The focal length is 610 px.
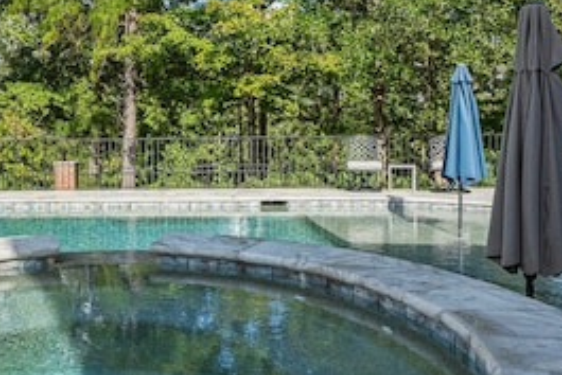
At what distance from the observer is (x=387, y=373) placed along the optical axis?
4051 mm

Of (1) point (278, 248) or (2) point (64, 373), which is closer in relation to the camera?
(2) point (64, 373)

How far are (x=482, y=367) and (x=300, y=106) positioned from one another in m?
12.0

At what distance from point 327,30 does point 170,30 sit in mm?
3122

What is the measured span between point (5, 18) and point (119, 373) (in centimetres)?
1054

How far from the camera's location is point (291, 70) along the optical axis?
1295cm

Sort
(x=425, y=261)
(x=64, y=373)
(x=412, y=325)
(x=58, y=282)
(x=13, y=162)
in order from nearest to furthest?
1. (x=64, y=373)
2. (x=412, y=325)
3. (x=58, y=282)
4. (x=425, y=261)
5. (x=13, y=162)

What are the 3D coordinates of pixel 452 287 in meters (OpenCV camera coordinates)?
(1.17, 0.69, 4.96)

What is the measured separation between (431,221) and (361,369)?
220 inches

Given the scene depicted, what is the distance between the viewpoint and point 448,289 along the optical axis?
489 cm

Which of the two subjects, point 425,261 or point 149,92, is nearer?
point 425,261

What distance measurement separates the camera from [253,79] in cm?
1274

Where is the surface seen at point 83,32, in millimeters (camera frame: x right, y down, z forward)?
(-4293, -3383, 12553)

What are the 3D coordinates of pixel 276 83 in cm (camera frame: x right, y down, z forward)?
(-16, -231, 1361)

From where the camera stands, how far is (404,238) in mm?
8108

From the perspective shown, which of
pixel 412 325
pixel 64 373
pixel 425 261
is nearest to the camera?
pixel 64 373

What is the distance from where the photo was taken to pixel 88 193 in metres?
10.6

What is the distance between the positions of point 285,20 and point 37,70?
19.8 feet

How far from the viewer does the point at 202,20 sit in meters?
12.8

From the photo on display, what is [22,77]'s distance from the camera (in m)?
13.4

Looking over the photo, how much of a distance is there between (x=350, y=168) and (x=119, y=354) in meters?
7.59

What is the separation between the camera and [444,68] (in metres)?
14.6

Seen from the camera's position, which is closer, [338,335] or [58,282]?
[338,335]
